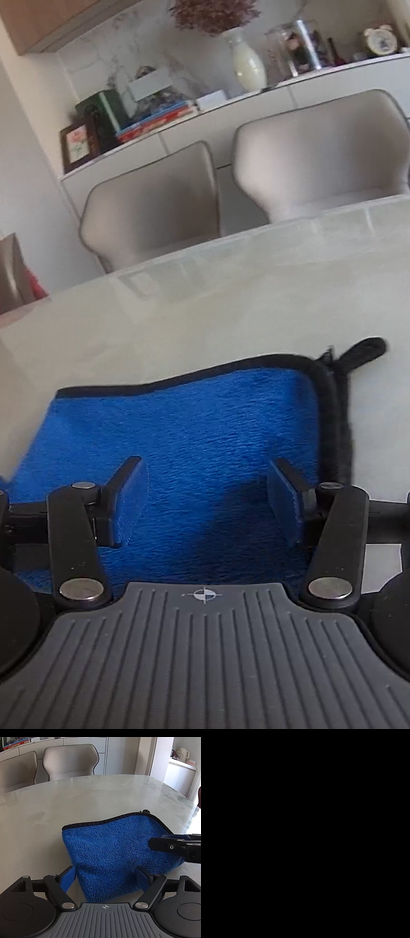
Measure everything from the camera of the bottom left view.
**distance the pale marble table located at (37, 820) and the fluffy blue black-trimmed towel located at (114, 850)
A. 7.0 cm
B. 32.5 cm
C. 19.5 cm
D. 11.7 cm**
C

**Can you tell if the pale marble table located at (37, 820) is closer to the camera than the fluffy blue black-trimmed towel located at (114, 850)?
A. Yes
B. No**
B

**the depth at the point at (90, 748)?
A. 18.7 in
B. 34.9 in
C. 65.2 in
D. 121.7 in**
B

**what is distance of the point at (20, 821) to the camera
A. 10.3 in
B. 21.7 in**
A

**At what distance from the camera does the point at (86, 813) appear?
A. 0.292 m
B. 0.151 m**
A

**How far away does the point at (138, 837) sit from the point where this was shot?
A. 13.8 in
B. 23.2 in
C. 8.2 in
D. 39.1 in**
C

